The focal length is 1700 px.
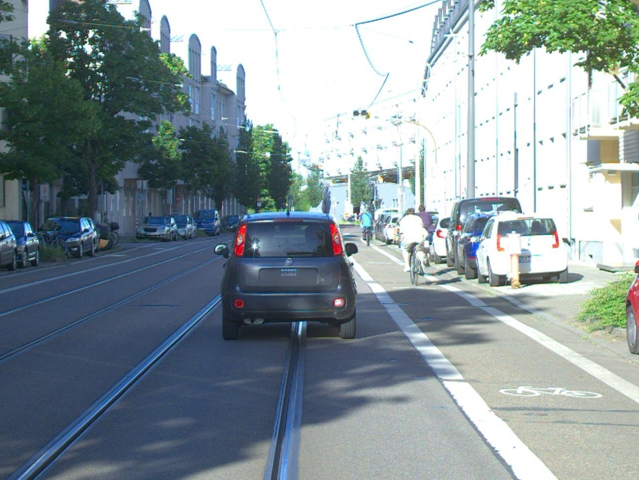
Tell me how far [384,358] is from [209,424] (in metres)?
5.63

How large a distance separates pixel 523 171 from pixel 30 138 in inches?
719

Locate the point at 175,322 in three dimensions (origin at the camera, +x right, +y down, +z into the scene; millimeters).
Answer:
(-1894, 1083, 22361)

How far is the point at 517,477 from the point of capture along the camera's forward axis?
31.5 ft

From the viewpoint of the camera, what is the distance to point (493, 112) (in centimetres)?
7419

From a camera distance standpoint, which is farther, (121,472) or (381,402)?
(381,402)

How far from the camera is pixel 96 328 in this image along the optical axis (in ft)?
69.7

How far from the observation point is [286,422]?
1214cm

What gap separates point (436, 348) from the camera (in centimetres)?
1850

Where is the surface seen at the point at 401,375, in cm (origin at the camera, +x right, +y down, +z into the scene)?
(75, 123, 1558)

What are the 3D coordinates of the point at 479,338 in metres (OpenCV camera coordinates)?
(1.91, 1.16, 20.25)

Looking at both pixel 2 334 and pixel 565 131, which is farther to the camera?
pixel 565 131

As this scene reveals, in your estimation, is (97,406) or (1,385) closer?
(97,406)

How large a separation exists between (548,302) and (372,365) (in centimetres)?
1239

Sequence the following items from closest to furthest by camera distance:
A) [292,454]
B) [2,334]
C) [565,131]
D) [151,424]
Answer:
1. [292,454]
2. [151,424]
3. [2,334]
4. [565,131]

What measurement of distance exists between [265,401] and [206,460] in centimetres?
297

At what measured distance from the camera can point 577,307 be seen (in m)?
26.7

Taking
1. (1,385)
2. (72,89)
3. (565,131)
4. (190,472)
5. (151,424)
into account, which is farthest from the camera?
(72,89)

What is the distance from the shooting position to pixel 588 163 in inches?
1869

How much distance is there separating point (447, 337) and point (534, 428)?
326 inches

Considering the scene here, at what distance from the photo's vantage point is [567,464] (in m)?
10.3

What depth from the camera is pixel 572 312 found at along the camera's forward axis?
2553 centimetres

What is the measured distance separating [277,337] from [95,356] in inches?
116
